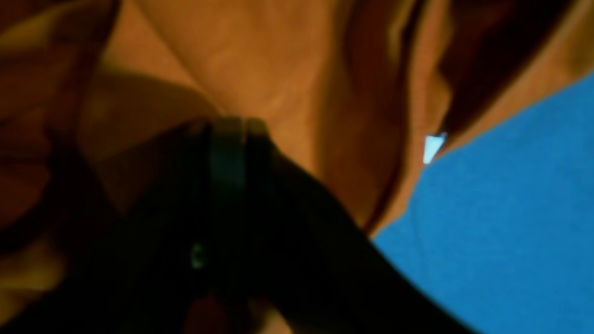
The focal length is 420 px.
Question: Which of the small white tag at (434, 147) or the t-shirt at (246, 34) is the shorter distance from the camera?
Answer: The t-shirt

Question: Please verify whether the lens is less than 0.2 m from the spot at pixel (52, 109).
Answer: Yep

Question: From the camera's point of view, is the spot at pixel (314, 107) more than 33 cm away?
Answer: Nope

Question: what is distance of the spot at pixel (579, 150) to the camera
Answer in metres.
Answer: 0.198 m

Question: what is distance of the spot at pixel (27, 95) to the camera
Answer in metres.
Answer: 0.109 m

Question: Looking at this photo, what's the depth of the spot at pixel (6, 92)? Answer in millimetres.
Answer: 107 mm

